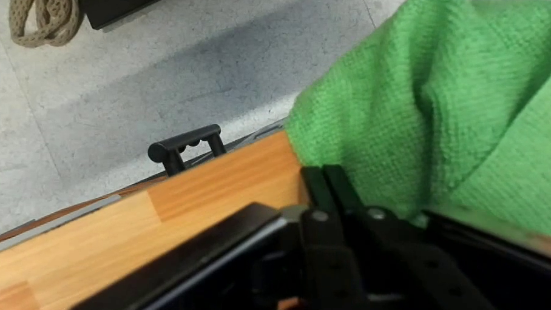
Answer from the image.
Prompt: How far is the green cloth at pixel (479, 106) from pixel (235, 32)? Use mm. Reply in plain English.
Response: Taking depth into account, the green cloth at pixel (479, 106) and pixel (235, 32) are 663 millimeters apart.

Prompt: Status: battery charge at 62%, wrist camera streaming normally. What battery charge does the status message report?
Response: 62%

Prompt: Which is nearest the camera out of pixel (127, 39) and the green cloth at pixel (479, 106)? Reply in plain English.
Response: In the comparison between pixel (127, 39) and the green cloth at pixel (479, 106), the closer to the camera is the green cloth at pixel (479, 106).

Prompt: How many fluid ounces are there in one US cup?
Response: 8 fluid ounces

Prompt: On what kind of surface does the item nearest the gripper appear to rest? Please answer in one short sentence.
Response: It appears to rest on a light brown wooden surface.

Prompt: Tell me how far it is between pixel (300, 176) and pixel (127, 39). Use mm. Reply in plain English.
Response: distance from pixel (300, 176) to pixel (127, 39) is roughly 716 millimeters

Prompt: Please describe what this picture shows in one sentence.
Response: The picture shows a black gripper at a bright green textured cloth by the edge of a wooden surface, with a black handle-like object and a pale floor beyond.

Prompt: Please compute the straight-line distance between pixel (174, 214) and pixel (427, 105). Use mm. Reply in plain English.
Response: The estimated distance from pixel (427, 105) to pixel (174, 214) is 110 millimeters.

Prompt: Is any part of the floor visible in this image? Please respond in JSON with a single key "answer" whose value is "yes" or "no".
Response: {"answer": "yes"}

